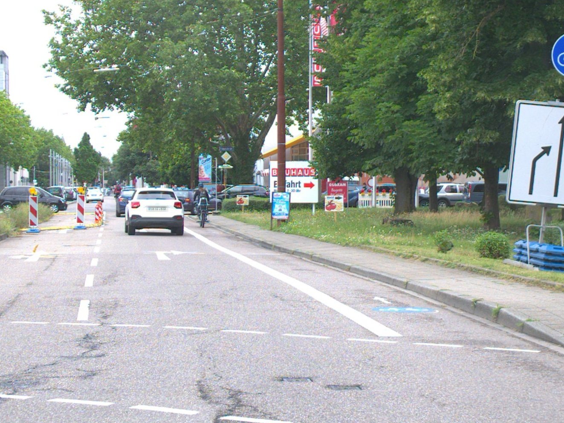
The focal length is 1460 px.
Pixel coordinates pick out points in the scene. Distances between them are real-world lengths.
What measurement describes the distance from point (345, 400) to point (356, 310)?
6.52 meters

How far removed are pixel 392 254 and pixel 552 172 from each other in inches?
166

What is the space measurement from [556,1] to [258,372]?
95.4 feet

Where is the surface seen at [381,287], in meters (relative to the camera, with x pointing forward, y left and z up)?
(19.86, -1.35, -1.02)

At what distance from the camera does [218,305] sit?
55.1 ft

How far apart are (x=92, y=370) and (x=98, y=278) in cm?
1004

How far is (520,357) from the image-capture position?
12632 mm

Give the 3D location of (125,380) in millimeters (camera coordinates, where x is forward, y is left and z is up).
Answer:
(10721, 1152, -1233)

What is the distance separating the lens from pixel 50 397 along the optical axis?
32.8 ft

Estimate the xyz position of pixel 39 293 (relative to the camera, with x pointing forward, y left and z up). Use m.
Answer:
(19.17, 3.19, -1.07)

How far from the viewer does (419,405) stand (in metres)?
9.83

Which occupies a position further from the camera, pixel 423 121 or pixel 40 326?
pixel 423 121

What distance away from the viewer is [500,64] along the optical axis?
41.5 metres

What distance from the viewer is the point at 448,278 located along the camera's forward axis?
20.2 meters

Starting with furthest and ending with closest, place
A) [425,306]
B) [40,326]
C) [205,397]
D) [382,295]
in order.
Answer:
[382,295] > [425,306] > [40,326] > [205,397]

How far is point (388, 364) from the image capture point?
11953 mm

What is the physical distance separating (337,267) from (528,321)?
8985mm

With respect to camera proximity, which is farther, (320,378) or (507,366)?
(507,366)

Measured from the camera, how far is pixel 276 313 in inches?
632

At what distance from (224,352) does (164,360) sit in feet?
2.83

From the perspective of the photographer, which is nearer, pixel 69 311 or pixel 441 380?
pixel 441 380

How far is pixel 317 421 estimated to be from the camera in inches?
358

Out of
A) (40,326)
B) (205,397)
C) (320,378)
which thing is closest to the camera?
(205,397)
